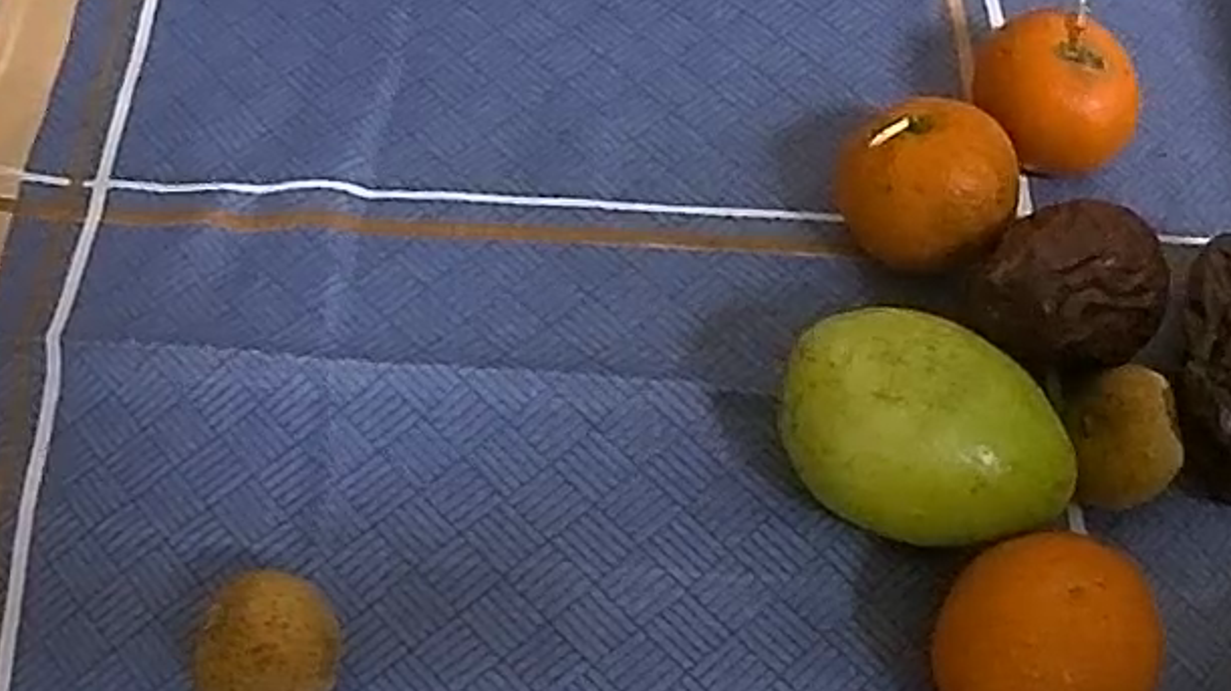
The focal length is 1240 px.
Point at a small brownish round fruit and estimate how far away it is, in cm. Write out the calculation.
Location: (272, 641)
Edges: (192, 649), (339, 649)
Apparent size = 339 − 192 = 147 px
Actual size ≈ 2.5 cm
Distance = focal length × actual size ÷ apparent size = 1240 × 2.5 ÷ 147 = 21.1 cm
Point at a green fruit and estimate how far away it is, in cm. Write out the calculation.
Location: (921, 432)
Edges: (927, 313), (927, 544)
Apparent size = 544 − 313 = 231 px
Actual size ≈ 3.8 cm
Distance = focal length × actual size ÷ apparent size = 1240 × 3.8 ÷ 231 = 20.4 cm
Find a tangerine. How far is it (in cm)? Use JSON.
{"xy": [1044, 651], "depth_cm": 17.1}
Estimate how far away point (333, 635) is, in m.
0.20
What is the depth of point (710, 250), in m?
0.24
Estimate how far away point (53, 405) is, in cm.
24.0
